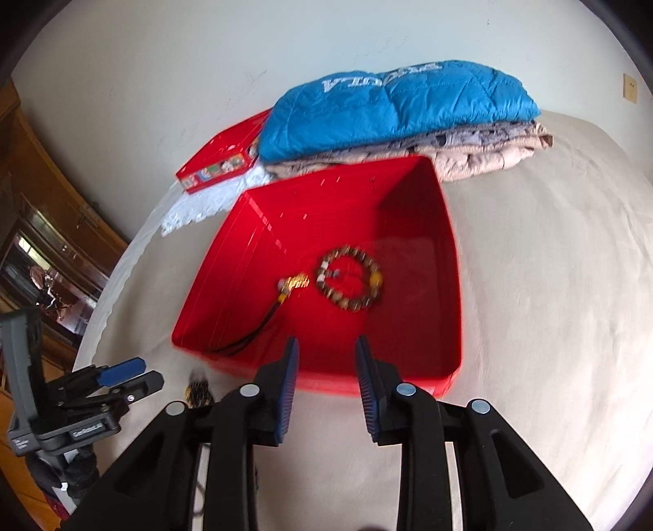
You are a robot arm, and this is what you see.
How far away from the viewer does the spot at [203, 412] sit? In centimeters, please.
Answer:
Roughly 7 centimeters
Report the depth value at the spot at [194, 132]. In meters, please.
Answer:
Roughly 0.64 meters
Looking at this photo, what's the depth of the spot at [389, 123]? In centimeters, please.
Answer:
Roughly 30 centimeters
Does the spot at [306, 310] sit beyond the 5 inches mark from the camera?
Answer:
Yes
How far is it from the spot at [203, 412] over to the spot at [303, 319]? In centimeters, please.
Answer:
Roughly 19 centimeters
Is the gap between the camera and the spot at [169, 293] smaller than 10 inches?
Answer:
No
